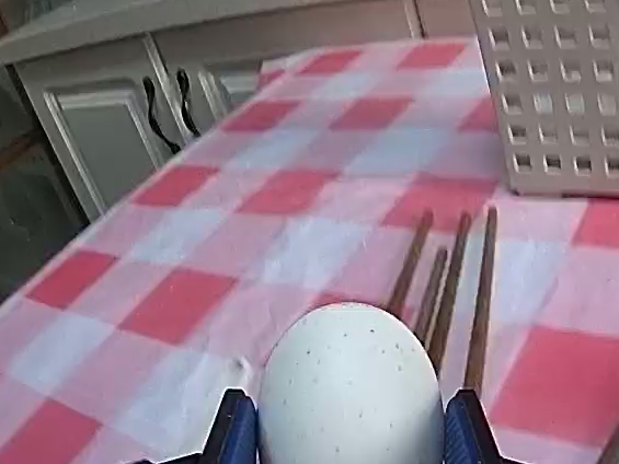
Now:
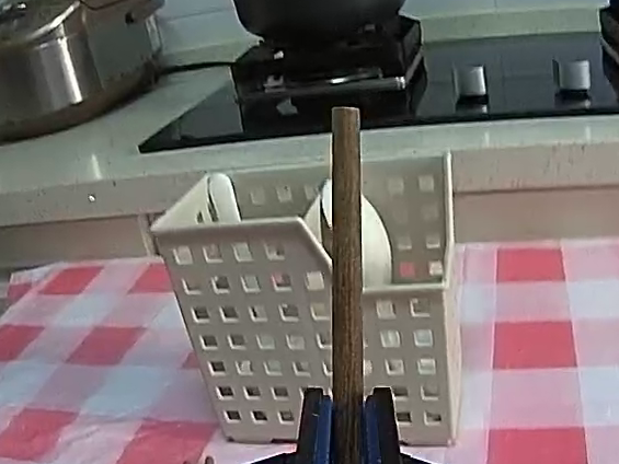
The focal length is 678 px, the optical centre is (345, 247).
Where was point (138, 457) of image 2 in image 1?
[411, 209]
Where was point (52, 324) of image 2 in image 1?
[310, 99]
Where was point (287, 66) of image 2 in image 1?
out of view
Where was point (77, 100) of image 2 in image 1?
out of view
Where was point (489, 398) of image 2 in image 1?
out of view
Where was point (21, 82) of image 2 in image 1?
out of view
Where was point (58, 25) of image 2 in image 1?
out of view
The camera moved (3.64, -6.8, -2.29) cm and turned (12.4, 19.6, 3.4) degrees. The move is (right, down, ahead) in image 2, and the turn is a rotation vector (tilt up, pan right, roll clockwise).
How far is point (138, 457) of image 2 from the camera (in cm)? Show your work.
Same point in image 1: (411, 209)
Lens distortion: too large to triangulate
Estimated depth: about 39.6 cm
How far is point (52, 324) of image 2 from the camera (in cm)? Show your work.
Same point in image 1: (310, 99)
Lens distortion: too large to triangulate
Estimated depth: about 57.9 cm
